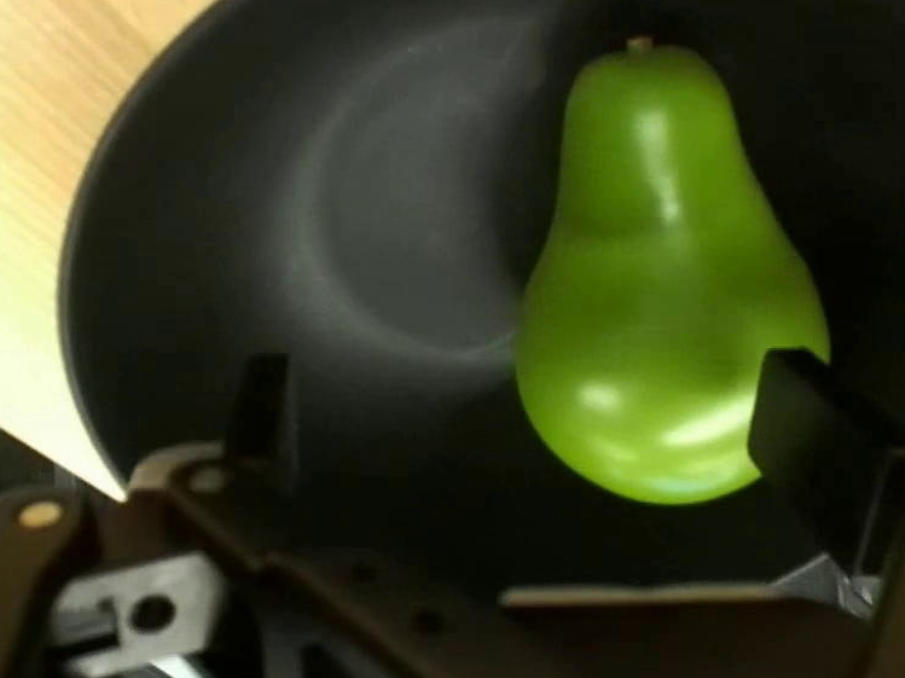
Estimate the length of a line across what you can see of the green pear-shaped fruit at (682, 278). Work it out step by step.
Real size ~ 5.6 cm
Edge pixels: (544, 248), (822, 310)
Apparent size = sqrt((822 - 544)**2 + (310 - 248)**2) = 285 px
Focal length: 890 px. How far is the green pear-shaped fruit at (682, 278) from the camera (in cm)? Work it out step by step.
Distance from the camera = focal length * real size / apparent size = 890 * 5.6 / 285 = 17.5 cm
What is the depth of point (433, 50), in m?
0.18
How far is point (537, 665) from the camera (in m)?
0.08
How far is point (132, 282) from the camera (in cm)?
17.4
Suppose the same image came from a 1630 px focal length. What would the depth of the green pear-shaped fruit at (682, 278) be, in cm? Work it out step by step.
Distance from the camera = focal length * real size / apparent size = 1630 * 5.6 / 285 = 32.0 cm
